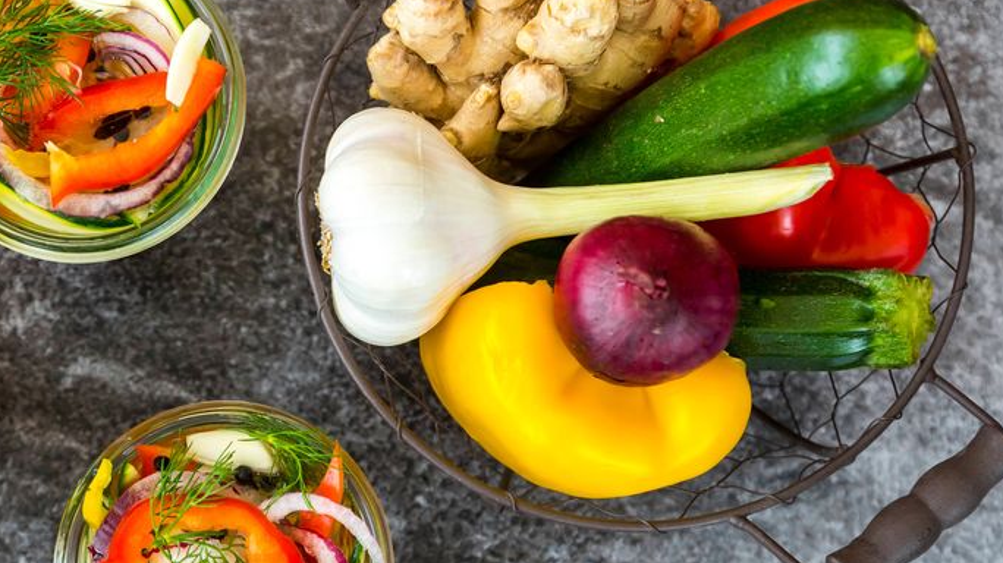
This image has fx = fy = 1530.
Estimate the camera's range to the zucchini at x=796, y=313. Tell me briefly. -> Roughly 46.7cm from the viewpoint.
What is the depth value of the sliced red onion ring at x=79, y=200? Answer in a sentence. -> The camera is 46.3cm from the sliced red onion ring at x=79, y=200.
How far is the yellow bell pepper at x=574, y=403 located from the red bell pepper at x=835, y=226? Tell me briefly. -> Best guess: 10.7cm.
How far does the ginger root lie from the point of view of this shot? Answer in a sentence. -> I'd estimate 45.3cm.
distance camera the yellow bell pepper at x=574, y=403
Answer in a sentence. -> It's about 46.5cm away.
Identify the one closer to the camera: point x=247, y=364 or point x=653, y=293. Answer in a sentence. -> Point x=653, y=293 is nearer.
